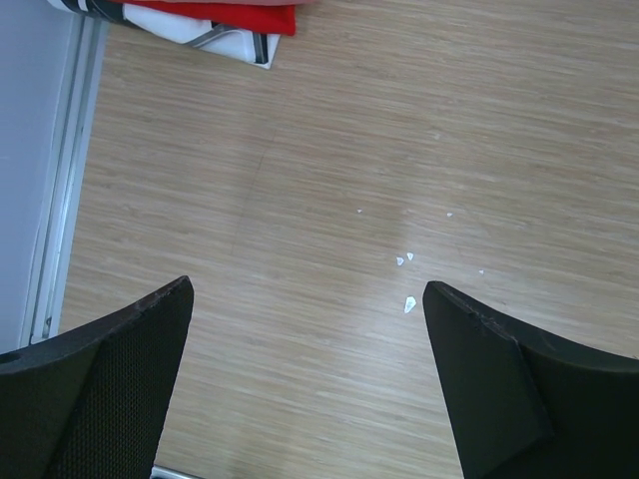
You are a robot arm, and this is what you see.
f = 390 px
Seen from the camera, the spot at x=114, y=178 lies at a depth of thirty-nine centimetres.
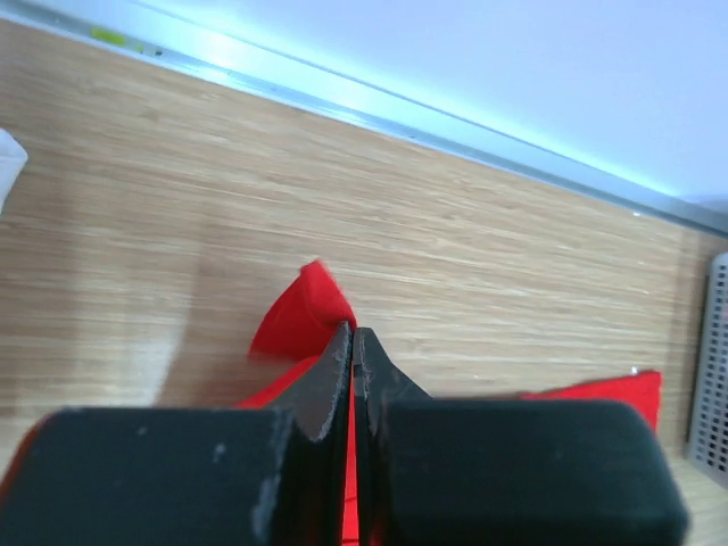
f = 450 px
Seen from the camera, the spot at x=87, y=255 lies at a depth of twenty-six centimetres.
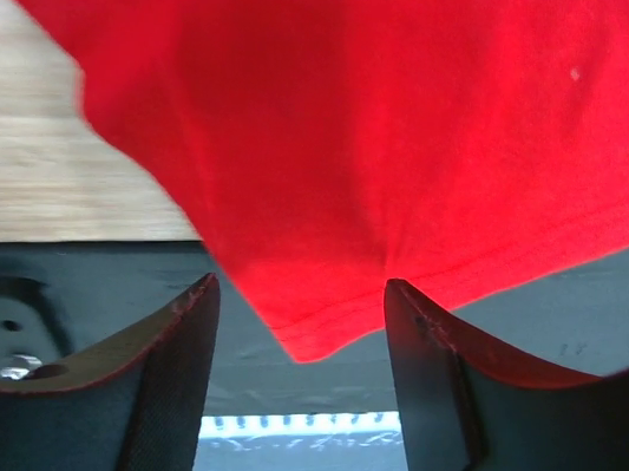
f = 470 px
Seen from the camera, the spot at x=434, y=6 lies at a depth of ten centimetres.
